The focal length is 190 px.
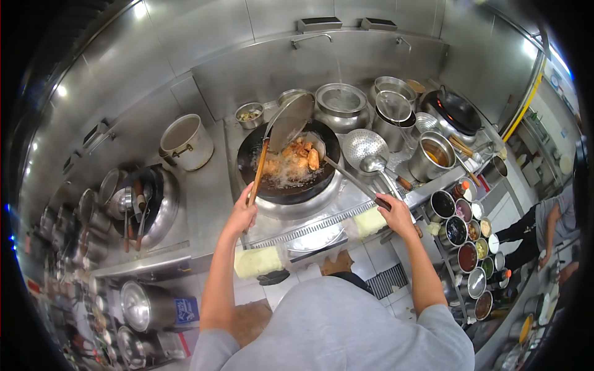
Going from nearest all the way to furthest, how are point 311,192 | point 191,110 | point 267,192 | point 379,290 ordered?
point 267,192 → point 311,192 → point 191,110 → point 379,290

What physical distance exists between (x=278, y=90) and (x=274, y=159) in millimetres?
672

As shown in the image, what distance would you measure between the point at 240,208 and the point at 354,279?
0.435 m

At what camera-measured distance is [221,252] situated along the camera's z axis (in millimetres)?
417

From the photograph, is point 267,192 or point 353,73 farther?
point 353,73

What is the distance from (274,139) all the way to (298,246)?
456mm

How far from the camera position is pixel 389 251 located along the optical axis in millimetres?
1464

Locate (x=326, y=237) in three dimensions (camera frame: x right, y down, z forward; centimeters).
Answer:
(11.1, 21.3, 75.6)

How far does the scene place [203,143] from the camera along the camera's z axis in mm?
939

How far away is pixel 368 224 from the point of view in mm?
765

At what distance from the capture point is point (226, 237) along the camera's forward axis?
0.432m

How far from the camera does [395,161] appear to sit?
98.2 centimetres

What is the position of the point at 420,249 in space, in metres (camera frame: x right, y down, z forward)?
(0.302, 0.160, 0.385)

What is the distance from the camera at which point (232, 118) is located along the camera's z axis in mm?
1301

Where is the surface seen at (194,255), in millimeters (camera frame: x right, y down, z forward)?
(-521, 345, 786)

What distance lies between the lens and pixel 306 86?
1.208 meters

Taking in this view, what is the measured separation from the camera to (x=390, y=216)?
475 mm

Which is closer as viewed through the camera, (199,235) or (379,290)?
(199,235)

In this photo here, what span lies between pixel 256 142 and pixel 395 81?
1176 mm

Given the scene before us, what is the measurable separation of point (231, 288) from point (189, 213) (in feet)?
2.074

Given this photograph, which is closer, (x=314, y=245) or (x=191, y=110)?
(x=314, y=245)

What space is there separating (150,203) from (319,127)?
1053 mm

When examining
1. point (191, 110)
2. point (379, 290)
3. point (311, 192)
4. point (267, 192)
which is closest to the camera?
point (267, 192)
